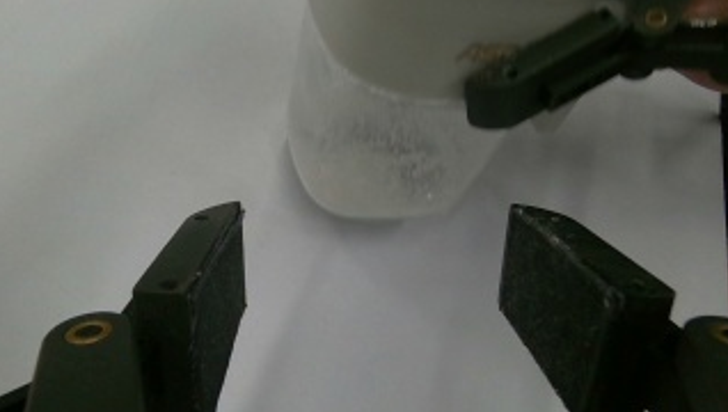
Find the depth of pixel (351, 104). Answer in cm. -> 16.8 cm.
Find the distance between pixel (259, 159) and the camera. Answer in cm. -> I'd say 22.1 cm.
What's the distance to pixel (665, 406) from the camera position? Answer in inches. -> That's 2.8 in.
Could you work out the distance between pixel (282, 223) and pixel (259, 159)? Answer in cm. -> Around 3.3 cm, point to point.
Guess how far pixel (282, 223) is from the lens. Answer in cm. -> About 20.8 cm from the camera.
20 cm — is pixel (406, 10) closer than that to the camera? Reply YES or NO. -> YES
